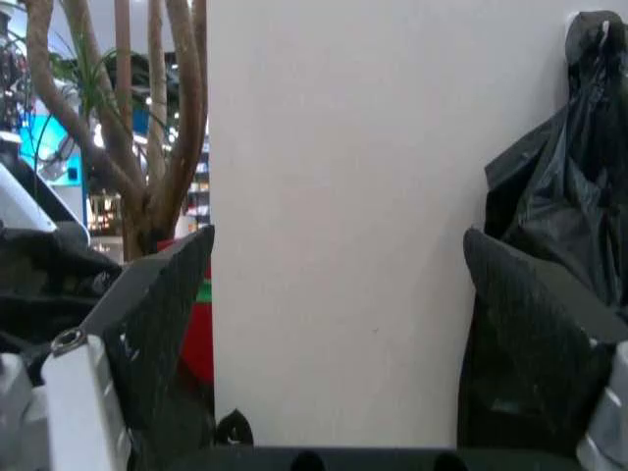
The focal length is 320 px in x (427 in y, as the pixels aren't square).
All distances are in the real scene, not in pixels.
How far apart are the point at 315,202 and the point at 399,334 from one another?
7.99 inches

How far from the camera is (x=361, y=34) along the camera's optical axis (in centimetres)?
46.5

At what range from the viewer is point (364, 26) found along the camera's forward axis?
1.520 feet

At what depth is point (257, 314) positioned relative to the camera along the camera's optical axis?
0.529 metres

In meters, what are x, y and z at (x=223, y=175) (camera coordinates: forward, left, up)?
(0.513, 0.143, 0.078)

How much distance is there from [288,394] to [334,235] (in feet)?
0.708

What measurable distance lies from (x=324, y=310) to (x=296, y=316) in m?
0.046

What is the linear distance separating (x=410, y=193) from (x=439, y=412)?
0.861 ft

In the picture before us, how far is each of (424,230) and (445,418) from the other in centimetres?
22.7

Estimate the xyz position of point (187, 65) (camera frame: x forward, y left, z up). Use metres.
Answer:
(0.797, 0.312, 0.328)

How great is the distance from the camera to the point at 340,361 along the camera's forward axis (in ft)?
1.697

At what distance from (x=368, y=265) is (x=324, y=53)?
0.817ft

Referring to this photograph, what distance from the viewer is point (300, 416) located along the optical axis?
0.535m

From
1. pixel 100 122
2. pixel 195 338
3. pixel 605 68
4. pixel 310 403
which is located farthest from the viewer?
pixel 100 122

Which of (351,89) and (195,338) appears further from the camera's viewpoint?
(195,338)

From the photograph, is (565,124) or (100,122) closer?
(565,124)

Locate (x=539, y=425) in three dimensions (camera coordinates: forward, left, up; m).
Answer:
(0.420, -0.300, -0.184)

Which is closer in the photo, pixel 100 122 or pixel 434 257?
pixel 434 257

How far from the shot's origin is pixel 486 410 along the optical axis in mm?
427

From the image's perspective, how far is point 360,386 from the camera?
0.516 meters

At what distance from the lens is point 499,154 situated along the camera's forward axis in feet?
1.493

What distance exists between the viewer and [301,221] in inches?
19.85

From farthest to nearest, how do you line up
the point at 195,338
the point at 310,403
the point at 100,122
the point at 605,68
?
1. the point at 100,122
2. the point at 195,338
3. the point at 310,403
4. the point at 605,68
